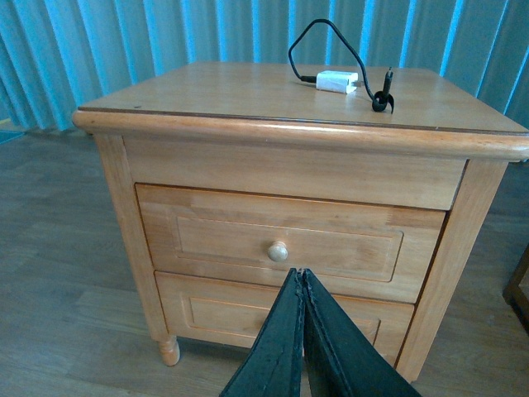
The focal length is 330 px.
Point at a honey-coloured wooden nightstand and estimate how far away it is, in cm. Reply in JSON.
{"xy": [289, 165], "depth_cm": 36.1}
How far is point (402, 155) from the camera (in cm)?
33.1
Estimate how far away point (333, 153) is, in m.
0.34
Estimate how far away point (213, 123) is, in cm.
34.1
